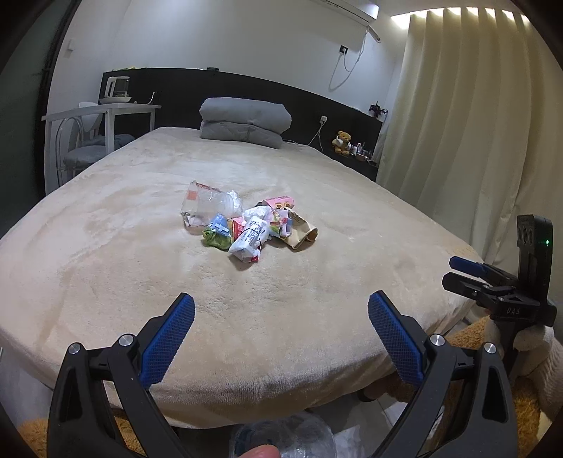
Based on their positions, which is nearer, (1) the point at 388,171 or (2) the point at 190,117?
(2) the point at 190,117

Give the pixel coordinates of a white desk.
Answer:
(108,111)

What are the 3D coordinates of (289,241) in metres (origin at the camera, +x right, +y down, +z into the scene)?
(0.011, 0.010, 0.369)

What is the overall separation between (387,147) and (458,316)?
1995 mm

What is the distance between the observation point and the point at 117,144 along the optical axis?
114.4cm

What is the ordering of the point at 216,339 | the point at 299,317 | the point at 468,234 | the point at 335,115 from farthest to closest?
the point at 335,115 → the point at 468,234 → the point at 299,317 → the point at 216,339

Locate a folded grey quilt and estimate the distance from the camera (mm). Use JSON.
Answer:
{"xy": [246, 122], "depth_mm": 1403}

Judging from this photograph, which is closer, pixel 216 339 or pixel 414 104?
pixel 216 339

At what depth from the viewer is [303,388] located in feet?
0.725

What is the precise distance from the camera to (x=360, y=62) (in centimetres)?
174.9

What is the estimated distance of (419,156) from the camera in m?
1.600

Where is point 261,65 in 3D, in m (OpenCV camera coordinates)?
(-0.195, -1.583, 1.572)

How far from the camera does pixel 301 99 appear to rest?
182.6 cm

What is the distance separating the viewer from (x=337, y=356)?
239mm

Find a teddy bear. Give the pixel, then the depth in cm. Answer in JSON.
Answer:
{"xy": [342, 141], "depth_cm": 208.1}

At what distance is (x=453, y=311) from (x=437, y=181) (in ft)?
4.638

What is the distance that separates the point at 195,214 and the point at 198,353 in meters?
0.237

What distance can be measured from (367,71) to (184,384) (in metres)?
2.832

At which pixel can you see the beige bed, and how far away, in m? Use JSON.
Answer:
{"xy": [141, 254], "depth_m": 0.243}

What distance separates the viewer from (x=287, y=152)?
1456 mm

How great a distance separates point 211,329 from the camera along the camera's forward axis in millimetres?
216
